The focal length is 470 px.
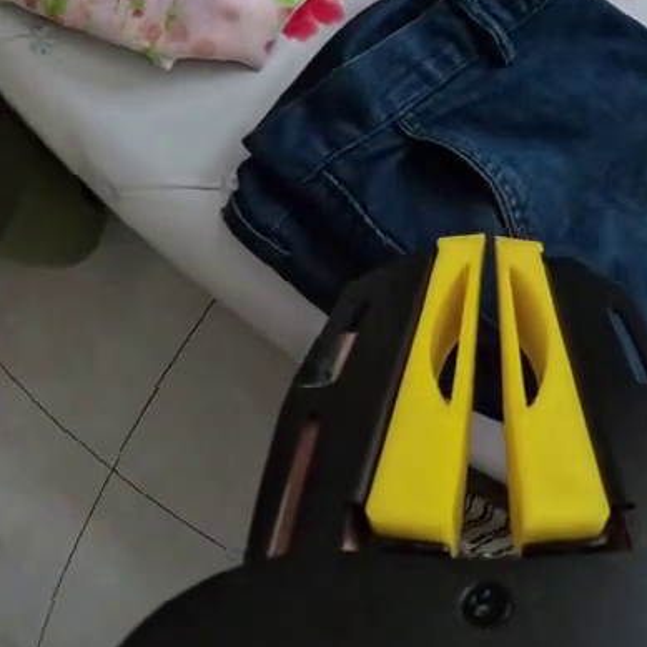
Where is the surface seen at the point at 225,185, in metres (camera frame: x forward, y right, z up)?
(0.340, -0.075, 0.097)

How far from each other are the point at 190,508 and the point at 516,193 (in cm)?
138.9

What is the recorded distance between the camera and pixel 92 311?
138.1 centimetres

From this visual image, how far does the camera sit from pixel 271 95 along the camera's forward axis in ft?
1.106

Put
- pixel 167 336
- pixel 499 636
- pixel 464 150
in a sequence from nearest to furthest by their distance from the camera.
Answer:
pixel 499 636, pixel 464 150, pixel 167 336

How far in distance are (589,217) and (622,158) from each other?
6.9 cm

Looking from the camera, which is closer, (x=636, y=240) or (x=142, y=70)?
(x=636, y=240)

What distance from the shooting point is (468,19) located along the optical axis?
0.282m

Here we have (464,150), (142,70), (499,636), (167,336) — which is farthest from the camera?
(167,336)

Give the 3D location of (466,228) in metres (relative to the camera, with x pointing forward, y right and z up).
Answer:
(0.272, 0.086, 0.058)

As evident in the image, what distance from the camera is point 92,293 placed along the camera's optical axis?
54.31 inches

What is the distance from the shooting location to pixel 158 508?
1385 millimetres

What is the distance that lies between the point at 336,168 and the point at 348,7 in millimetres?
174

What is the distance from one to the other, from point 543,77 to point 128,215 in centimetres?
34.6

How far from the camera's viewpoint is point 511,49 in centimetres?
28.3

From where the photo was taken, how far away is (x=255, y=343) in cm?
134.1

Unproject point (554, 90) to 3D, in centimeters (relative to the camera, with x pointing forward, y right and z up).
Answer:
(28.9, 16.5, 17.5)

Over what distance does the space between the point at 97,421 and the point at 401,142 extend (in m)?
1.393

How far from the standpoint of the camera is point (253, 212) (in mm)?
311

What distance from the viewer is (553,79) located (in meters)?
0.290

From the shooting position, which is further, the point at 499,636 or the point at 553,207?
the point at 553,207

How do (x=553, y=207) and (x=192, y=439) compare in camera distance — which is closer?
(x=553, y=207)

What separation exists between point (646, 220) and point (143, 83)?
1.319 ft
